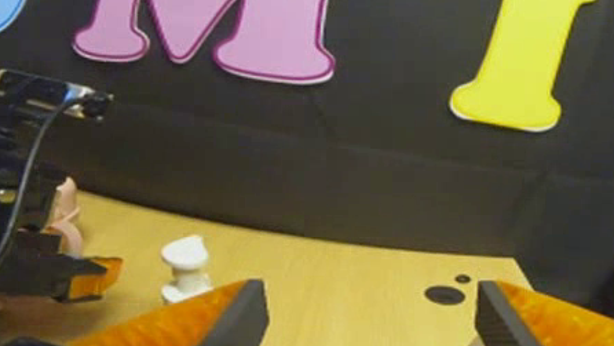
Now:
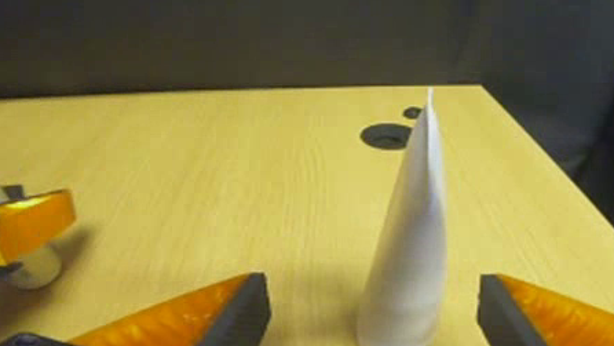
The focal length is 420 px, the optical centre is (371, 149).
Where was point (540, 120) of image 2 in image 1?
[554, 289]
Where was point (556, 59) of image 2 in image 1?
[575, 247]
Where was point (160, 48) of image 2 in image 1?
[286, 202]
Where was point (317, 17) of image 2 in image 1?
[410, 205]
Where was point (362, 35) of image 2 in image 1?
[438, 222]
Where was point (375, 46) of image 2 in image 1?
[445, 230]
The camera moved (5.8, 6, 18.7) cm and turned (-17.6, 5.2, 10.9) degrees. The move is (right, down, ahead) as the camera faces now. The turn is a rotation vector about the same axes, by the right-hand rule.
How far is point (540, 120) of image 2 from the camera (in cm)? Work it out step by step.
Same point in image 1: (554, 289)
Lens distortion: too large to triangulate
Depth ≈ 59.3 cm
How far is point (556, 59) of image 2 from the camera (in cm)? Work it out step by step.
Same point in image 1: (575, 247)
Lens distortion: too large to triangulate
Depth ≈ 51.7 cm
